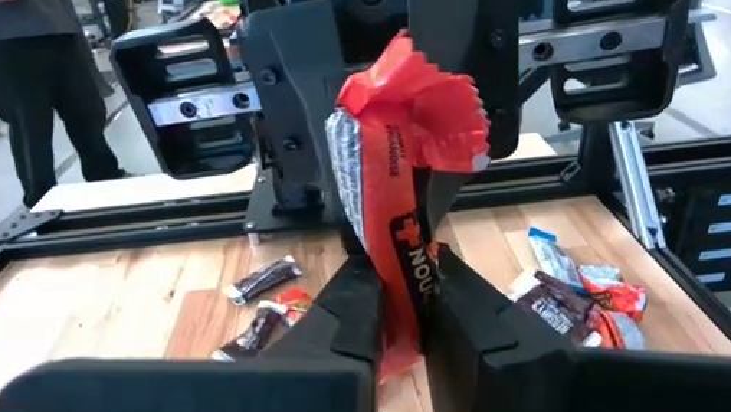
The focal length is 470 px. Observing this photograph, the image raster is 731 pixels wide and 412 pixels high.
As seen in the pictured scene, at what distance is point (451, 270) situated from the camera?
0.090 meters

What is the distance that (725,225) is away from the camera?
596mm

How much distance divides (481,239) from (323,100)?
0.428 metres

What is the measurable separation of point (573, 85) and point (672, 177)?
1.628ft

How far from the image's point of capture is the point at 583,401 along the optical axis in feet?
0.141

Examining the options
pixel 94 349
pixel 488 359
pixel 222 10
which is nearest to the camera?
pixel 488 359

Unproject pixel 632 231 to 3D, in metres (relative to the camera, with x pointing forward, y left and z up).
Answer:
(0.512, -0.290, -0.027)

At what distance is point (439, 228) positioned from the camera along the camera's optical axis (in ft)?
1.793

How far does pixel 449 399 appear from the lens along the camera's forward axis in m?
0.081

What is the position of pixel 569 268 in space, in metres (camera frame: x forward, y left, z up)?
(0.447, -0.193, -0.059)

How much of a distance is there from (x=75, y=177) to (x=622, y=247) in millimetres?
3037

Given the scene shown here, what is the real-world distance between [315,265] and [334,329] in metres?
0.451

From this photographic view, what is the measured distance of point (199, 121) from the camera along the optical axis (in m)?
0.177

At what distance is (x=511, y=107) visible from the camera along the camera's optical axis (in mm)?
140

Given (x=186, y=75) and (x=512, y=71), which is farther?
(x=186, y=75)

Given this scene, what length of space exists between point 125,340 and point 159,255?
130 mm

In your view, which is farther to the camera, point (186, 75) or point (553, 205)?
point (553, 205)

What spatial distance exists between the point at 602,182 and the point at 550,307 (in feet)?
0.747

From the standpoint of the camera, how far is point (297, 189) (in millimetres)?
552

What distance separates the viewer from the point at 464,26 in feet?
0.422

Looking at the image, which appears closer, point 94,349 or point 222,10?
point 94,349

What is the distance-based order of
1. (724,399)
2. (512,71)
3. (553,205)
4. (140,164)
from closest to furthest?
(724,399) < (512,71) < (553,205) < (140,164)

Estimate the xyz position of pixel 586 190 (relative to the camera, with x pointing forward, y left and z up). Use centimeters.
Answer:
(57.3, -27.0, 1.9)
